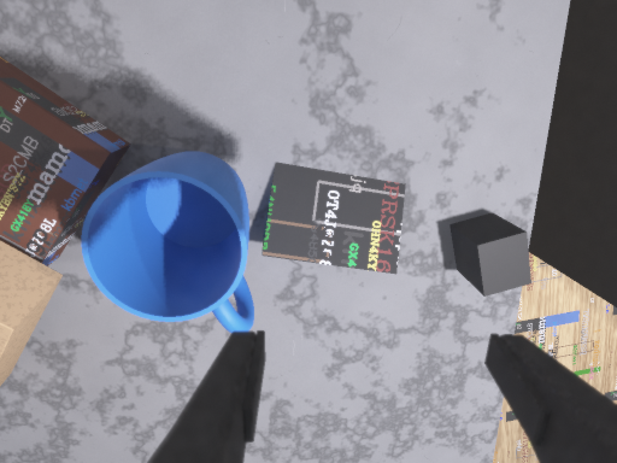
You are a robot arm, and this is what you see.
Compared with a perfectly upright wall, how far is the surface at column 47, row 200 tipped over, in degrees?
90
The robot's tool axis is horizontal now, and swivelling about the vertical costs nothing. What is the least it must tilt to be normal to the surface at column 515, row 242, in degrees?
89
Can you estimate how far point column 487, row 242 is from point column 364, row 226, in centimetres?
7.2
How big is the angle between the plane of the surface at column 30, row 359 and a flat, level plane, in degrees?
0
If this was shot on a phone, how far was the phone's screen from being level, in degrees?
20
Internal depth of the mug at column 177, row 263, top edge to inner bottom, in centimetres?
8.0
